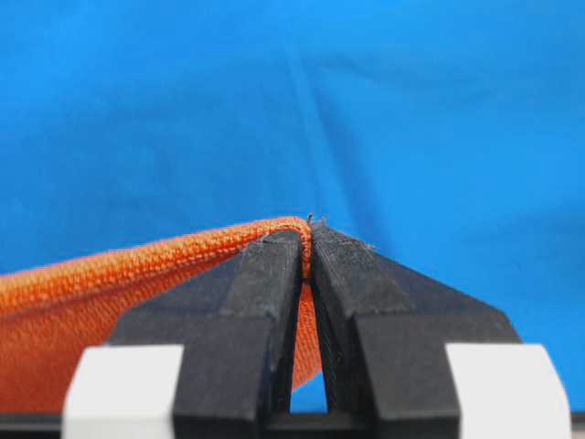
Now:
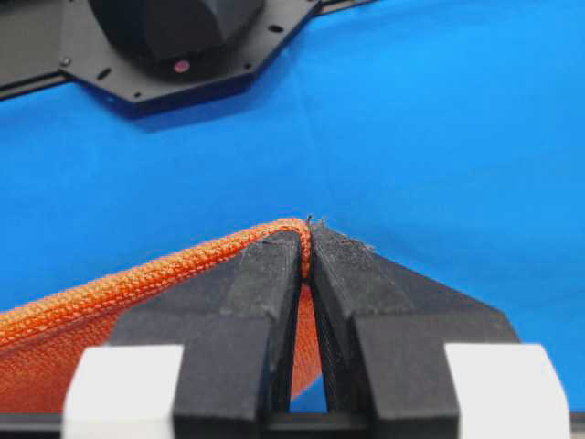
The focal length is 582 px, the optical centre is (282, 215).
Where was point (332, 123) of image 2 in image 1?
out of view
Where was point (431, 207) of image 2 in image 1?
[377, 36]
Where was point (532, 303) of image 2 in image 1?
[451, 103]
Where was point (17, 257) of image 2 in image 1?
[31, 86]
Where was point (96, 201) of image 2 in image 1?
[96, 41]
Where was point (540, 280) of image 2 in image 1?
[459, 87]
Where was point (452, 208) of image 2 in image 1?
[393, 37]
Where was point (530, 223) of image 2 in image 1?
[455, 46]
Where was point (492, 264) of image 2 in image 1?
[422, 77]
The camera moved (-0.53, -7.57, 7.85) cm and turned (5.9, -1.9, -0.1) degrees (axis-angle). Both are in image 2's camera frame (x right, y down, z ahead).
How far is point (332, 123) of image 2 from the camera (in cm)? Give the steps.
Same point in image 1: out of view, so can't triangulate
Depth ≈ 36.6 cm
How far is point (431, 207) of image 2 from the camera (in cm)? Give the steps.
Same point in image 1: (377, 36)
Lens distortion: small
Corrected for the turn = (377, 36) rotated by (-5.9, 1.9, 0.1) degrees = (394, 99)
Shift in y = 99 - 207 = -108 px
Pixels from centre = 99 - 215 = -116 px
Depth = (focal length × move down - pixels from centre × move ahead) / shift = (582 × (-7.57) - (-116) × 7.85) / (-108) = (-4405.74 - (-910.6)) / (-108) = -3495.14 / (-108) = 32.4 cm
